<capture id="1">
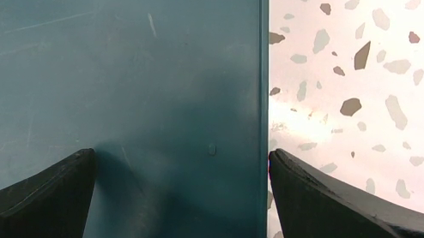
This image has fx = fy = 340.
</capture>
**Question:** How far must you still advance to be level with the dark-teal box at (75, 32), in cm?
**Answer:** 4.4

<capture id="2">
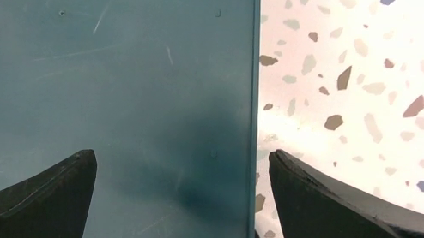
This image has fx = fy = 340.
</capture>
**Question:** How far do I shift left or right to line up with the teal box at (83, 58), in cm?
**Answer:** 5.7 to the left

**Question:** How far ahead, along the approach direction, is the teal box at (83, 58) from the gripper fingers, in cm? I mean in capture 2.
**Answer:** 7.0

